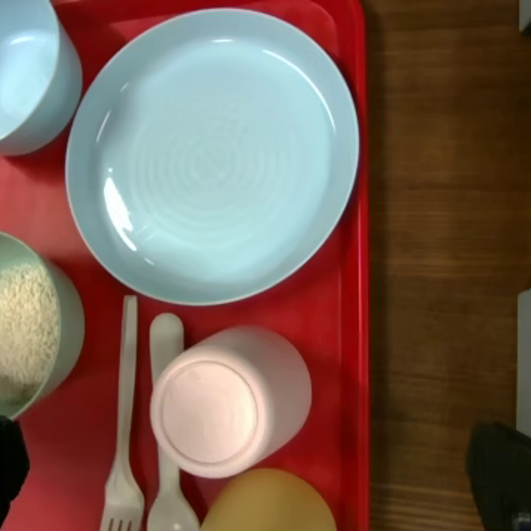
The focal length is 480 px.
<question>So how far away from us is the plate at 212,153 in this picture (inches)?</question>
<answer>Maybe 12.2in.</answer>
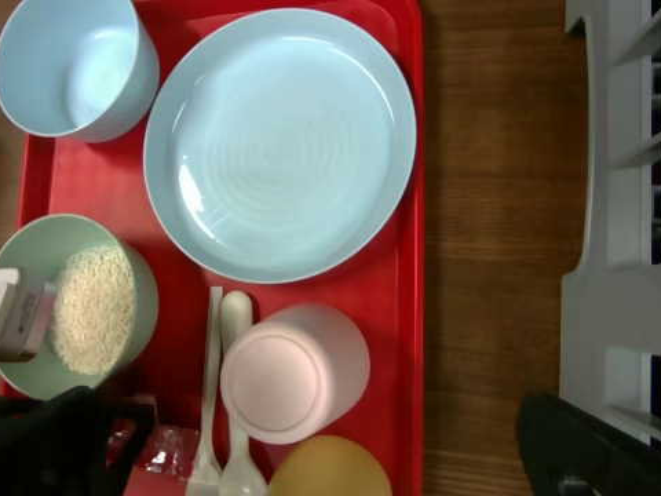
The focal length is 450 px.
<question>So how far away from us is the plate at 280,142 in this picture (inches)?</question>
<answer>Maybe 12.2in.</answer>
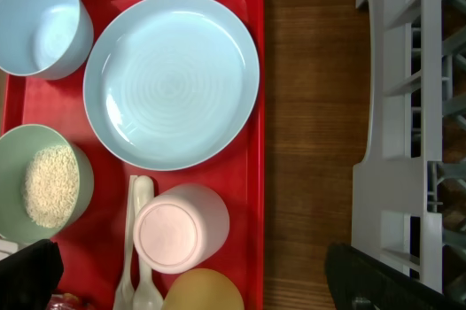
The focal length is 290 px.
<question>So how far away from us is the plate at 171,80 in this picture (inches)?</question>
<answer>Maybe 12.2in.</answer>
